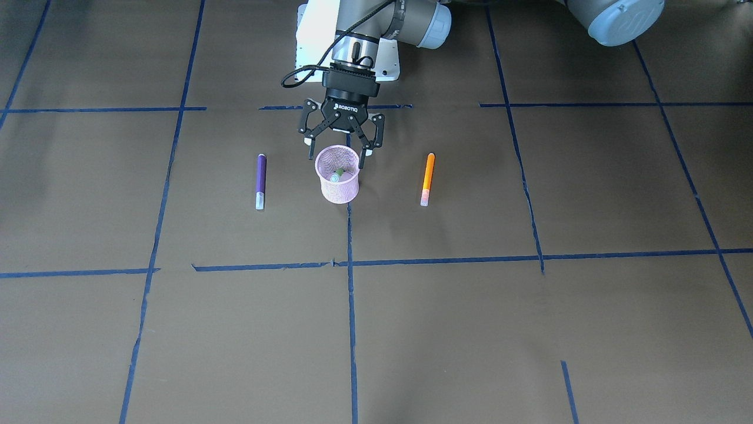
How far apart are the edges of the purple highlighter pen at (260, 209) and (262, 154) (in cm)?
13.3
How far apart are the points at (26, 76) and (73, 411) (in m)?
0.80
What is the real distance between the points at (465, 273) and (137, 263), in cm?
66.6
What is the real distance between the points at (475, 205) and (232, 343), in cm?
57.5
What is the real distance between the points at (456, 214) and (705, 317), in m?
0.54
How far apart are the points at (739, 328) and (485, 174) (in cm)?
58.8
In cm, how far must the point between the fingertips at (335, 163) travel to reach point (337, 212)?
16.4
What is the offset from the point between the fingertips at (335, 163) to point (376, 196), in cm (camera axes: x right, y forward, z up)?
7.4, 15.0, -5.5
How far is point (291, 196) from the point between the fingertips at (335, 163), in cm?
19.1
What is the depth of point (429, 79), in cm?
104.7
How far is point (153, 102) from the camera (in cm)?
97.5
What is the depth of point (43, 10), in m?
1.07
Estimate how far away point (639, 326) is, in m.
0.81
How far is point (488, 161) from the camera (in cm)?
95.7
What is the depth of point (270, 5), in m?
1.12
